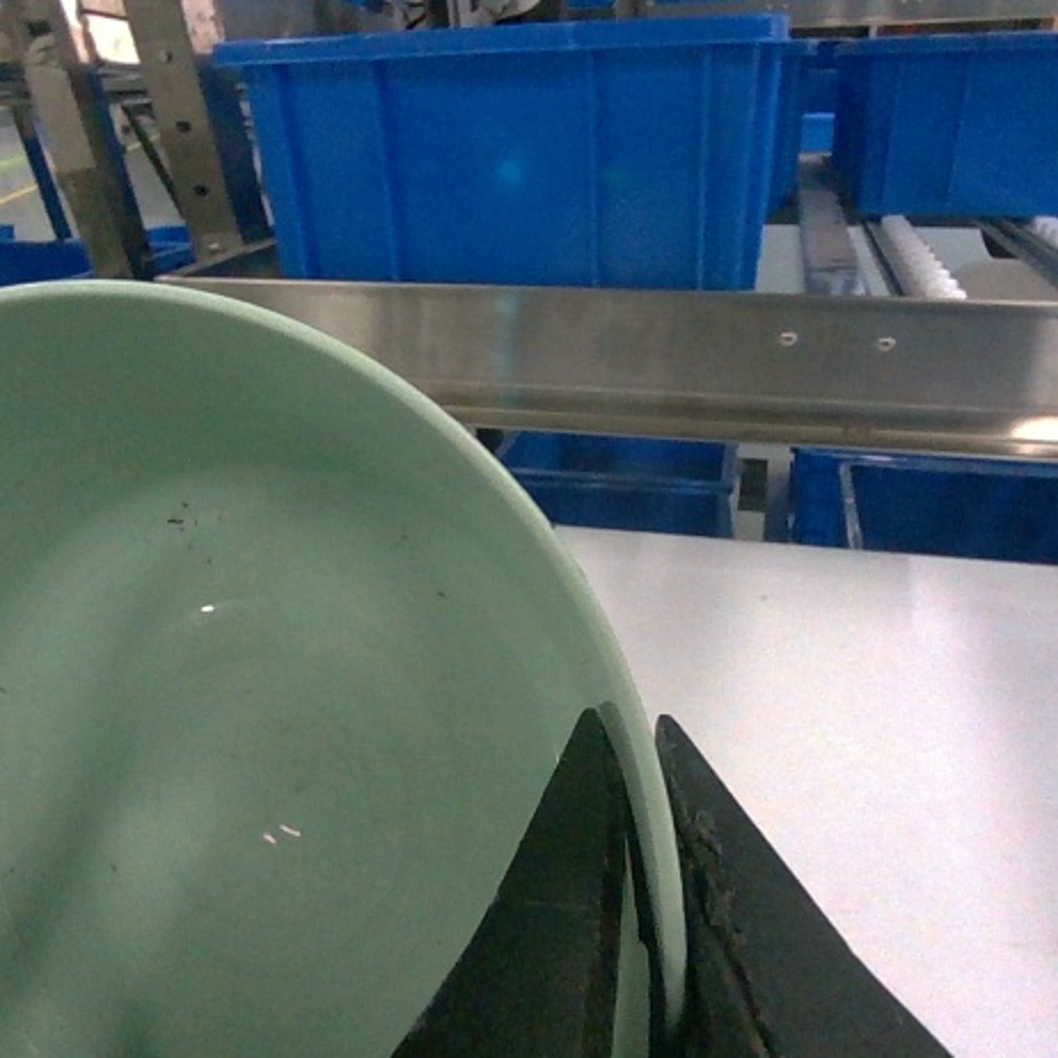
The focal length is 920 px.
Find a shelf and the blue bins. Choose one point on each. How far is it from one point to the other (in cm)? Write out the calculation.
Shelf: at (756, 365), depth ≈ 58.6 cm
Blue bins: at (527, 159), depth ≈ 57.2 cm
Difference in the image plane ≈ 19.4 cm
Depth difference = 58.6 − 57.2 = 1.4 cm
Straight-line distance = √(difference in the image plane² + depth difference²) = √(19.4² + 1.4²) = 19.5 cm
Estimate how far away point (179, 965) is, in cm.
12.2
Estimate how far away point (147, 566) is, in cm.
12.4
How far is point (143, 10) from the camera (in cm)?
66.7
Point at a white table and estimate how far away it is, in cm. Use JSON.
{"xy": [985, 766], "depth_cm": 49.2}
